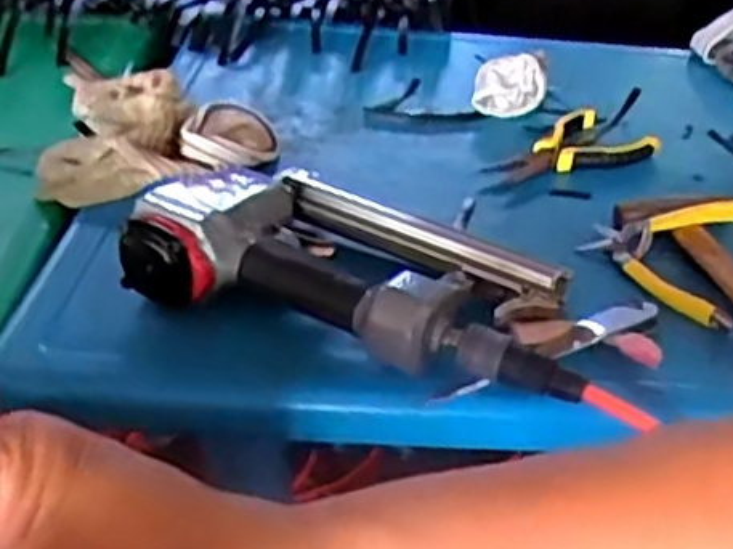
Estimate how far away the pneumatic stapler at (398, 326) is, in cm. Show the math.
Edges: (117, 252), (586, 383)
Physical span across the line of sight ≈ 30.1 cm
Span in the image = √((586 − 117)² + (383 − 252)²) = 487 px
Focal length ≈ 950 px
Depth = focal length × physical span ÷ span in the image = 950 × 30.1 ÷ 487 = 58.7 cm
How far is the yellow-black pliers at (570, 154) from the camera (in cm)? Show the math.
Edges: (483, 171), (654, 135)
Physical span across the line of sight ≈ 14.1 cm
Span in the image = √((654 − 483)² + (171 − 135)²) = 175 px
Depth = focal length × physical span ÷ span in the image = 950 × 14.1 ÷ 175 = 76.5 cm
